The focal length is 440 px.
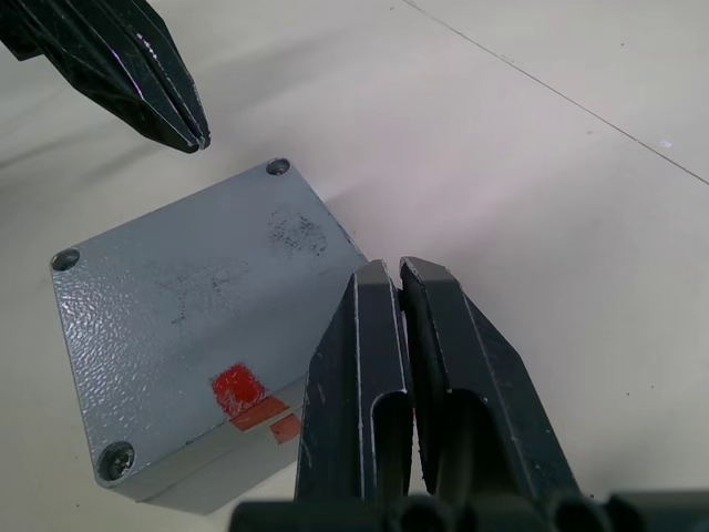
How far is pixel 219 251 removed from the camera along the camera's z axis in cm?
12.2

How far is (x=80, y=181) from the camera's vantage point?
23.6 cm

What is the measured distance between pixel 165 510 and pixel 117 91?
123mm

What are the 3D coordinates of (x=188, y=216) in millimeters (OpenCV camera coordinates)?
(-49, -14, 129)

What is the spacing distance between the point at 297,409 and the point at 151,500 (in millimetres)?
41

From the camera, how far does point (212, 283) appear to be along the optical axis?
116 mm

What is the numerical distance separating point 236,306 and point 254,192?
4.1 cm

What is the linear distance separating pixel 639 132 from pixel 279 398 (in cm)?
25.0

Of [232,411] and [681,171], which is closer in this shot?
[232,411]

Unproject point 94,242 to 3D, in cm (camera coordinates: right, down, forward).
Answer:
(-7.6, -0.6, 12.5)

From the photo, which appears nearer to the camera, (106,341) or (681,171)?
(106,341)

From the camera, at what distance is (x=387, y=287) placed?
8.2 centimetres

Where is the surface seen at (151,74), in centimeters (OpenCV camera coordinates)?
(-5.8, -5.3, 12.2)

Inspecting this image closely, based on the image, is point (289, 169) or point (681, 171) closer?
point (289, 169)

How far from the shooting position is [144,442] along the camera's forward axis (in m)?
0.091

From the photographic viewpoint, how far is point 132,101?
0.121 m

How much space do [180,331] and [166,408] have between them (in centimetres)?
1.9

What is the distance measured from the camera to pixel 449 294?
0.076 metres

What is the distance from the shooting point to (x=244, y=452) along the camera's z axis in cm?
11.1

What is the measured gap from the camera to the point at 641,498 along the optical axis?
5.1 centimetres

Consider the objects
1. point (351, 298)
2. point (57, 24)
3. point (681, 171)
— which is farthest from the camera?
point (681, 171)

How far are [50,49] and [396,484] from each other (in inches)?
5.42

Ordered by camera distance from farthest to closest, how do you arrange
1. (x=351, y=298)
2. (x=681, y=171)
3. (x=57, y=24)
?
(x=681, y=171)
(x=57, y=24)
(x=351, y=298)
